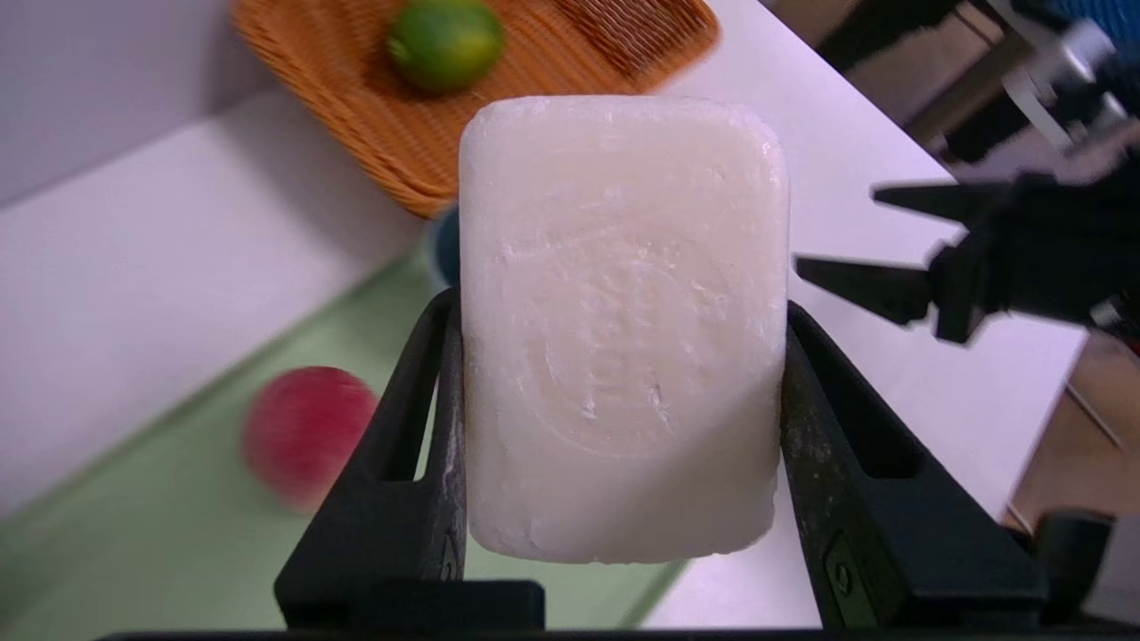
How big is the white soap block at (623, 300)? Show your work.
True size ≈ 8.8 cm
Endpoints: (623, 97), (623, 562)
Size in pixels = 562 − 97 = 465 px
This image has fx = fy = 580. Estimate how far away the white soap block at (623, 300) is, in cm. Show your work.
Depth = focal length × true size / size in pixels = 580 × 8.8 / 465 = 11.0 cm
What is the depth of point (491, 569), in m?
0.327
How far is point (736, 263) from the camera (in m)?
0.106
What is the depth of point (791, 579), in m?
0.371
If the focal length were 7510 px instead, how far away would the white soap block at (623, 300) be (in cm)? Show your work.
Depth = focal length × true size / size in pixels = 7510 × 8.8 / 465 = 142.1 cm
